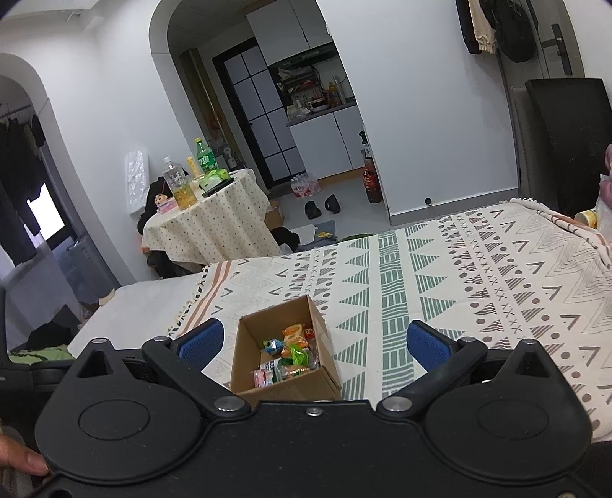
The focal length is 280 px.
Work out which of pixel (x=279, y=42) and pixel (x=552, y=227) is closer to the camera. Pixel (x=552, y=227) is closest.
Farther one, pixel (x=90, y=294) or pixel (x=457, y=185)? Farther: pixel (x=90, y=294)
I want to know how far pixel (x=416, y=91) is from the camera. I'd say 1.32 meters.
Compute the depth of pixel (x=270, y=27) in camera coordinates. 2.20 meters from the camera.
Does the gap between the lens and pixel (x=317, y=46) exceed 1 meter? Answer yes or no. yes
